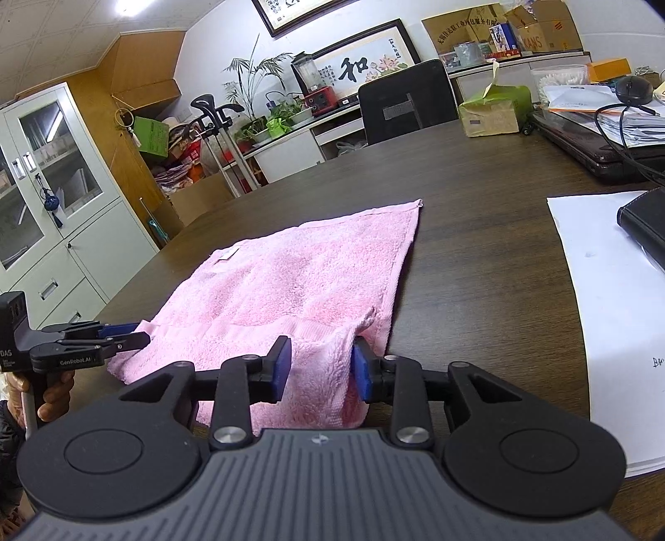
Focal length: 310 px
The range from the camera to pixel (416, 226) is 26.2 cm.
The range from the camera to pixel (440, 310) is 17.4 cm.
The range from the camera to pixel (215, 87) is 211.4 cm.
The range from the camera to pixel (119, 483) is 3.6 cm.
